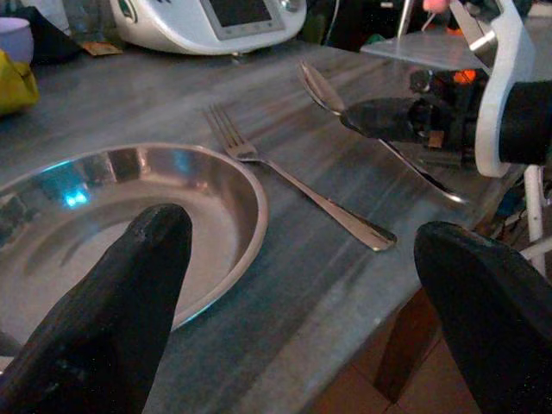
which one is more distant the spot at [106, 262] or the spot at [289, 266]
spot at [289, 266]
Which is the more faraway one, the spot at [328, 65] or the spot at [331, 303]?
spot at [328, 65]
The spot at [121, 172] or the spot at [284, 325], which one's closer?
spot at [284, 325]
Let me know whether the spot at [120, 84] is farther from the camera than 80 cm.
nope
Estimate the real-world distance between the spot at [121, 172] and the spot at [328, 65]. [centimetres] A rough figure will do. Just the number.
36
